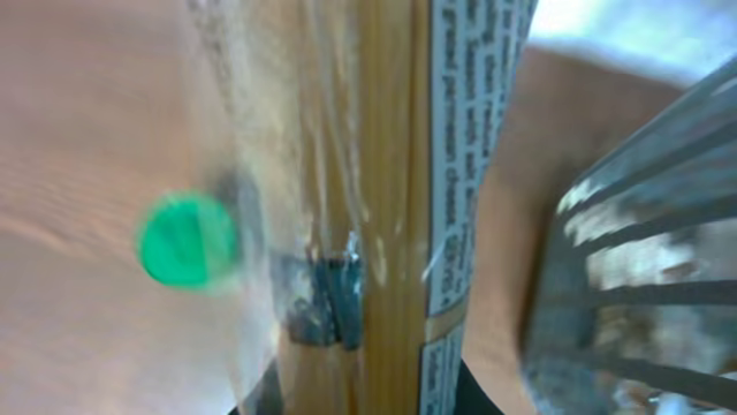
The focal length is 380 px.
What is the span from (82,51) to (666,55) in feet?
2.006

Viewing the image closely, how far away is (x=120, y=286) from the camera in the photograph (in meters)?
0.325

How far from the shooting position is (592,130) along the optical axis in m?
0.391

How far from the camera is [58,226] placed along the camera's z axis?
33.3 cm

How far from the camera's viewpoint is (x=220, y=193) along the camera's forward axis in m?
0.349

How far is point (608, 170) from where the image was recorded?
0.267 m

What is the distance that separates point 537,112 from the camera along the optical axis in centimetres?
39.2

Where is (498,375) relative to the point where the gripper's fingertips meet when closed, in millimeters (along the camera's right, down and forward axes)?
(113, 113, 233)

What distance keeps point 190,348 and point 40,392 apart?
0.120 metres

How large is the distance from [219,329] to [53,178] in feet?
0.693

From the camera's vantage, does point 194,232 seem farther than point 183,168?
No

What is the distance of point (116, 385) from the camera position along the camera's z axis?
307 millimetres

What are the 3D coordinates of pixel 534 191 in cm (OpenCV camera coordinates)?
(16.3, -1.6, 37.1)

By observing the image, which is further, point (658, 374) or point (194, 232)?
point (194, 232)

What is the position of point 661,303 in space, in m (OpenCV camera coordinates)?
(0.144, 0.047, 0.183)

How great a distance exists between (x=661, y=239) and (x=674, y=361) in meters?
0.061

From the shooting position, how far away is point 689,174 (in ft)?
0.610

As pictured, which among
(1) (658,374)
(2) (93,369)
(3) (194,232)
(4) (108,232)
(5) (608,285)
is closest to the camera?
(1) (658,374)

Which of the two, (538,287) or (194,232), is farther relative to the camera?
(538,287)

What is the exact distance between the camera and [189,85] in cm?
37.3

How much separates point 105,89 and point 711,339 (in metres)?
0.487

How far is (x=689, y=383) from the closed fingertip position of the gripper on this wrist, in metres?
0.155

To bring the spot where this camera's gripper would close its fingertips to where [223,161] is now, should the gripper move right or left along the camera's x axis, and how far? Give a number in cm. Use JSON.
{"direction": "left", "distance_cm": 14.0}

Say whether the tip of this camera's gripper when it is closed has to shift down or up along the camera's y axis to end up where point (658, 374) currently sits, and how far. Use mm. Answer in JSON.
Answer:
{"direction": "down", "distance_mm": 45}

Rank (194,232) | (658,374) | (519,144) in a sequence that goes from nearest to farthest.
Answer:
(658,374)
(194,232)
(519,144)

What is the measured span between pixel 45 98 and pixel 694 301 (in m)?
0.522

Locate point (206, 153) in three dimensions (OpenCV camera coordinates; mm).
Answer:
(-158, -52, 358)
